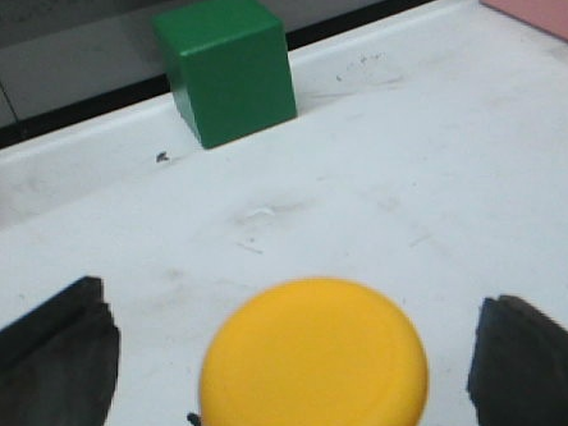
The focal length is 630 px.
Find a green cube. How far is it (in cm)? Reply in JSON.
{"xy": [221, 42], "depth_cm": 26.7}
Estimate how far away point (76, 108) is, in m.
0.33
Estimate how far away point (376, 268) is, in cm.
21.8
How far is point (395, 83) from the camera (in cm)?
31.7
